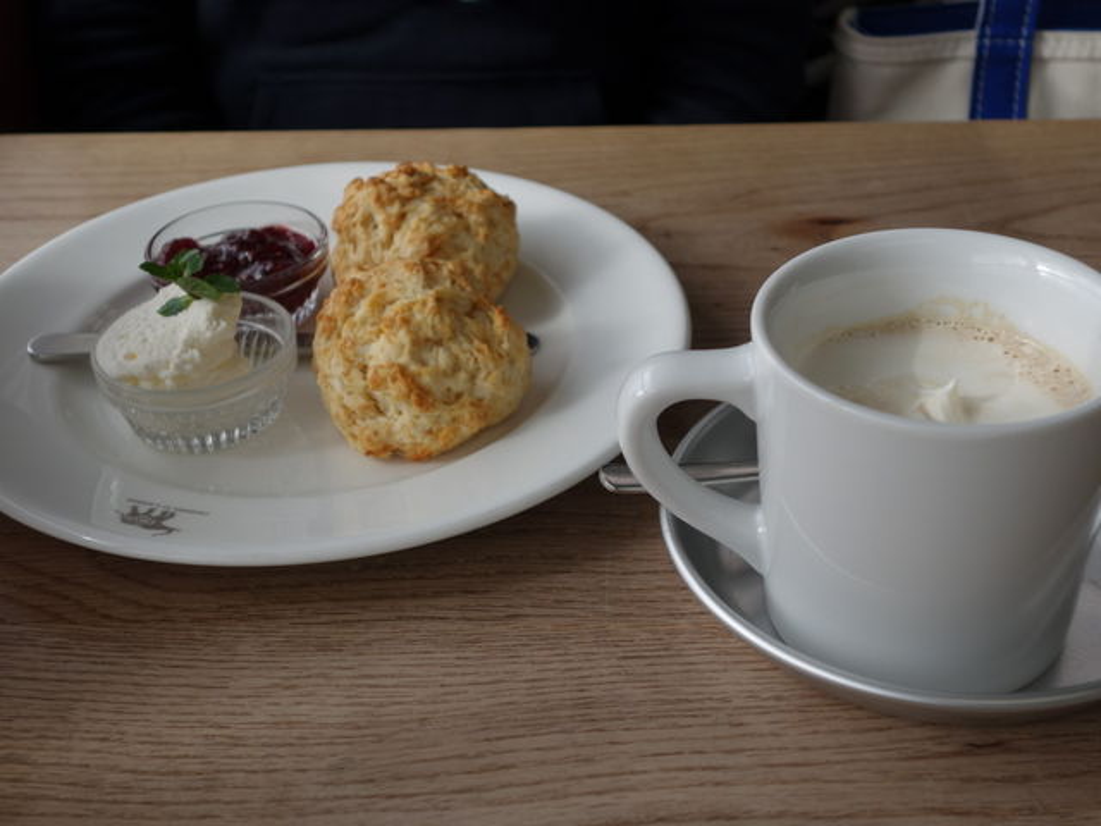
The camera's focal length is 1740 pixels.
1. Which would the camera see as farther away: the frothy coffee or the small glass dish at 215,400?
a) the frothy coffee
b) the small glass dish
b
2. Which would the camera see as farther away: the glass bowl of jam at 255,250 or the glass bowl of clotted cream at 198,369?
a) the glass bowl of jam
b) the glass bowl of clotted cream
a
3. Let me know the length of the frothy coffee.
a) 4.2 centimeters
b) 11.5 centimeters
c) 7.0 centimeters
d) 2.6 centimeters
c
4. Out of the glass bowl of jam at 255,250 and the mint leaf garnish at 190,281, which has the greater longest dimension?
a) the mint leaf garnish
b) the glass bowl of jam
b
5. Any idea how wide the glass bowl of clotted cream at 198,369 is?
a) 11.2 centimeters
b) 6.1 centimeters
b
